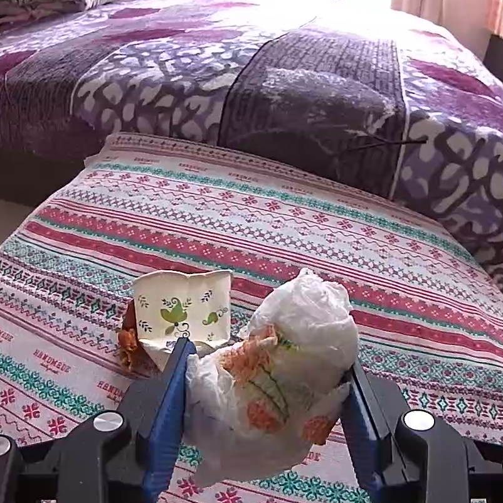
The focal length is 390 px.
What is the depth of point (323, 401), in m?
0.09
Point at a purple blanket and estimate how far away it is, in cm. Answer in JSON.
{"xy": [208, 77], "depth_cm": 55.6}
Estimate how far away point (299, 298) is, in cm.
9.9
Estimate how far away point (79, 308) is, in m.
0.33
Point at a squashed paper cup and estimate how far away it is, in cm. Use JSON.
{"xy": [183, 309], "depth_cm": 30.9}
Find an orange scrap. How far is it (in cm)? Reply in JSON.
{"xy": [130, 344], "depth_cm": 27.8}
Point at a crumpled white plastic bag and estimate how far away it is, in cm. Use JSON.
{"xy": [283, 372], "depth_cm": 9.2}
